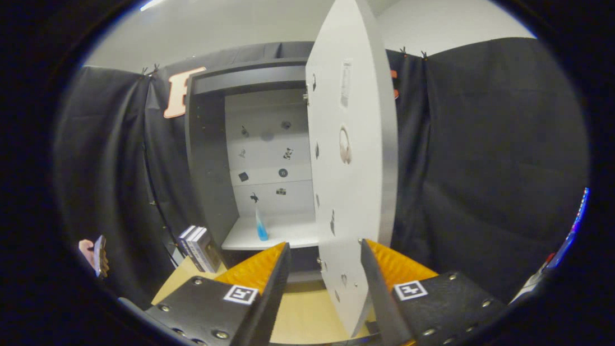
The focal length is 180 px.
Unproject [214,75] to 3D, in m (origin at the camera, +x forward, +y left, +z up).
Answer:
(0.418, 0.284, 0.325)

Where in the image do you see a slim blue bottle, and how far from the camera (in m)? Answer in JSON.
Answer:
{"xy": [261, 227], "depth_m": 0.581}

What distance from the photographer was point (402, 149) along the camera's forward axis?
907 millimetres

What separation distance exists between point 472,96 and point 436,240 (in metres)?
0.974

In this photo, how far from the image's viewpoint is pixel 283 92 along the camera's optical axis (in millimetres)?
711

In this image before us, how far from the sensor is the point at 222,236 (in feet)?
1.834

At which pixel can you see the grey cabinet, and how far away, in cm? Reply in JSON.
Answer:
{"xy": [209, 147], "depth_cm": 57.1}

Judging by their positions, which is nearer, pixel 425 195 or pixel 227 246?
pixel 227 246

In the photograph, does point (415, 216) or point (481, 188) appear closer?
point (481, 188)

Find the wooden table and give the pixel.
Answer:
[299,310]

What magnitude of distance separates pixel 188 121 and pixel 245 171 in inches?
14.79

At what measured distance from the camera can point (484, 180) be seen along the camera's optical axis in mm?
558

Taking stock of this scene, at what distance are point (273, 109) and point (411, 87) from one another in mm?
777

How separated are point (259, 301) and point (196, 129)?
564 mm

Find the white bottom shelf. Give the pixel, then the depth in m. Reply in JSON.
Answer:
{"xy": [283, 234], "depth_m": 0.612}

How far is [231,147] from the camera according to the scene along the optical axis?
0.735 m

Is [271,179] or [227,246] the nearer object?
[227,246]

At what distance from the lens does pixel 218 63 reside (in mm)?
746

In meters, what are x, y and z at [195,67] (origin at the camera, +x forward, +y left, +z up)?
(0.718, 0.658, 0.673)

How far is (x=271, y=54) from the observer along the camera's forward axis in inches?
31.11

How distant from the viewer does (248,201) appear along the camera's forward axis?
77.9cm
